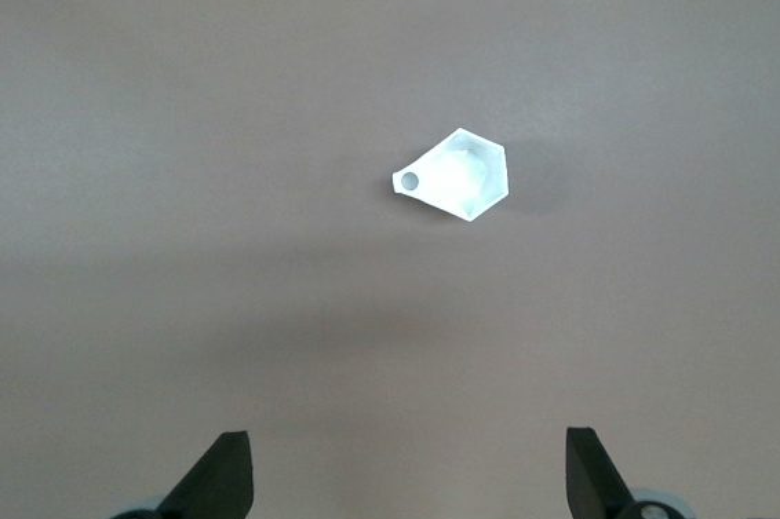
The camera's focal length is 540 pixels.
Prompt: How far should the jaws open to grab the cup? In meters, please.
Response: About 0.102 metres

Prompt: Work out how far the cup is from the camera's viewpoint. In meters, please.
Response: About 0.586 metres

